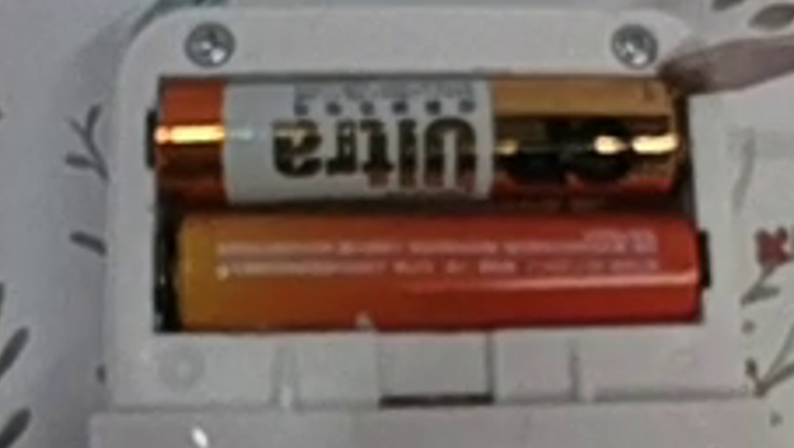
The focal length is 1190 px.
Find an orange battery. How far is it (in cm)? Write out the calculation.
Location: (246, 271)
Endpoints: (169, 271), (701, 271)
Apparent span = 701 − 169 = 532 px
Real span ≈ 4.3 cm
Distance from the camera = focal length × real span ÷ apparent span = 1190 × 4.3 ÷ 532 = 9.6 cm
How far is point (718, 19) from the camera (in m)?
0.117
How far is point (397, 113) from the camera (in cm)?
9.4
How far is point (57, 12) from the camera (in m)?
0.110
